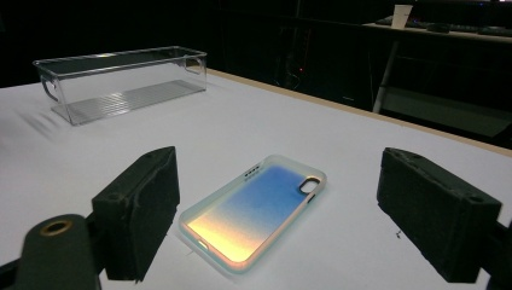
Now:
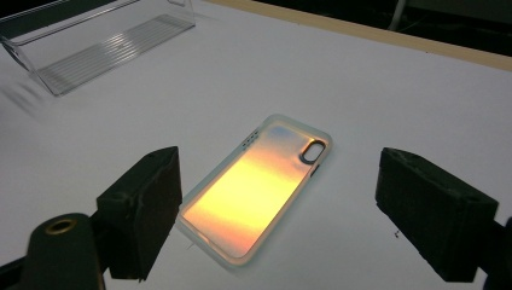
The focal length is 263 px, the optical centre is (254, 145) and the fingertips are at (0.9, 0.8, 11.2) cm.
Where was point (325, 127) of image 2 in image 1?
[320, 168]
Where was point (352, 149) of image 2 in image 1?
[343, 187]
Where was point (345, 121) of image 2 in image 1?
[337, 166]
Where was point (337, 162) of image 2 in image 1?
[331, 196]
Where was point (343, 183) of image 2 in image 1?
[337, 211]
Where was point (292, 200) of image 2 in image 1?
[292, 220]
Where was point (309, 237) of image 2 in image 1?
[308, 251]
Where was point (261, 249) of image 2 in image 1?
[262, 257]
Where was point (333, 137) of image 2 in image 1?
[327, 175]
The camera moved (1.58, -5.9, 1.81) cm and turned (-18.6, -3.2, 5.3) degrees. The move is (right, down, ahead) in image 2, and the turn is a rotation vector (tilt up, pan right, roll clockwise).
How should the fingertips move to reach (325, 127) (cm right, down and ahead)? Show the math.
In image 1: (320, 168)
Lens distortion: small
Corrected for the turn = (320, 168) rotated by (18.6, 3.2, -5.3) degrees = (336, 74)
Parallax in y = 74 - 127 = -53 px
Pixels from centre = 74 - 145 = -71 px
Depth = (focal length * move down - pixels from centre * move ahead) / parallax = (263 * (-5.9) - (-71) * 1.81) / (-53) = (-1551.7 - (-128.51)) / (-53) = -1423.19 / (-53) = 26.9 cm
Right of the camera = (x - centre x) * depth / focal length = (325 - 254) * 26.9 / 263 = 7.3 cm
Down from the camera = (y - centre y) * depth / focal length = (127 - 145) * 26.9 / 263 = -1.8 cm
From the fingertips = (right, down, depth) - fingertips = (7.3, -1.8, 26.9) - (0.9, 0.8, 11.2) = (6.4, -2.6, 15.7) cm
Between the fingers? no
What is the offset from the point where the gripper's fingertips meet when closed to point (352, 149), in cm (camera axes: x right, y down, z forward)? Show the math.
In image 1: (343, 187)
Lens distortion: small
Corrected for the turn = (343, 187) rotated by (18.6, 3.2, -5.3) degrees = (360, 92)
Parallax in y = 92 - 149 = -57 px
Pixels from centre = 92 - 145 = -53 px
Depth = (focal length * move down - pixels from centre * move ahead) / parallax = (263 * (-5.9) - (-53) * 1.81) / (-57) = (-1551.7 - (-95.93)) / (-57) = -1455.77 / (-57) = 25.5 cm
Right of the camera = (x - centre x) * depth / focal length = (352 - 254) * 25.5 / 263 = 9.5 cm
Down from the camera = (y - centre y) * depth / focal length = (149 - 145) * 25.5 / 263 = 0.4 cm
From the fingertips = (right, down, depth) - fingertips = (9.5, 0.4, 25.5) - (0.9, 0.8, 11.2) = (8.6, -0.4, 14.3) cm
Between the fingers? no
